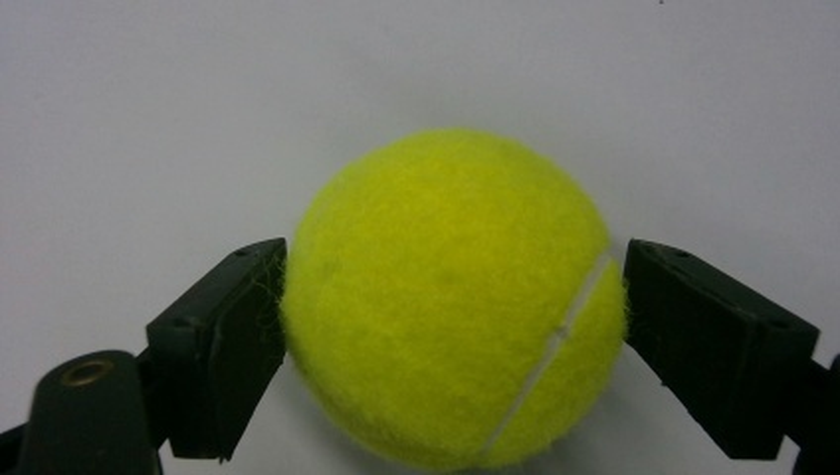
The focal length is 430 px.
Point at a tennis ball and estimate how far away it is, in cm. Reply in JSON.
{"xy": [452, 301], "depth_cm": 6.6}
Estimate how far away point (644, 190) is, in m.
0.14
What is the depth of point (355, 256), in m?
0.07
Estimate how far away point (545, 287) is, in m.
0.07
